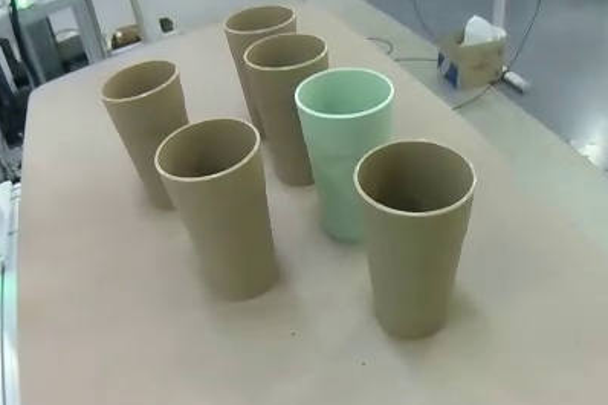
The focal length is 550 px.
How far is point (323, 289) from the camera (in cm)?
53.2
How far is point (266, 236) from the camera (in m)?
0.491
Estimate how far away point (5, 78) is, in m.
2.220
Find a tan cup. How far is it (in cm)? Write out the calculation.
Pixel: (416, 185)
Edge pixels: (366, 245), (464, 231)
Apparent size = sqrt((464 - 366)^2 + (245 - 231)^2) = 99 px
Real size: about 7.4 cm
Depth = focal length * real size / apparent size = 550 * 7.4 / 99 = 41.1 cm
